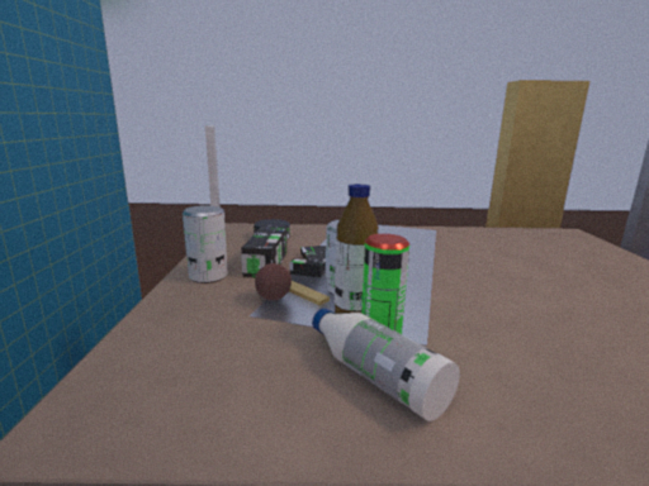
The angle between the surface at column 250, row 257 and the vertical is 0 degrees.
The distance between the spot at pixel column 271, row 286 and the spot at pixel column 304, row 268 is 0.13 metres.
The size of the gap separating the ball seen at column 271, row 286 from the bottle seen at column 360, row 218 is 0.07 metres.
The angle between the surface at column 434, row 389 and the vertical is 1 degree.
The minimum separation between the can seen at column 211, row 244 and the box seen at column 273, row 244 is 0.03 metres.
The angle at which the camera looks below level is 18 degrees.
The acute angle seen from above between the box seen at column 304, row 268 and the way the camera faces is 75 degrees.
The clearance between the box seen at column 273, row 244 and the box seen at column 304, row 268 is 0.03 metres.
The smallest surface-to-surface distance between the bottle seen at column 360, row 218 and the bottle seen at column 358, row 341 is 0.05 metres.
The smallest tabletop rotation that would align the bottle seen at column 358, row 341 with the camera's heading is 40 degrees.
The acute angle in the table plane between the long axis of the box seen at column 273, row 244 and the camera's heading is 5 degrees.
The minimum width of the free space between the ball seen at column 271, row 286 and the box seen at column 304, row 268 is 0.07 metres.
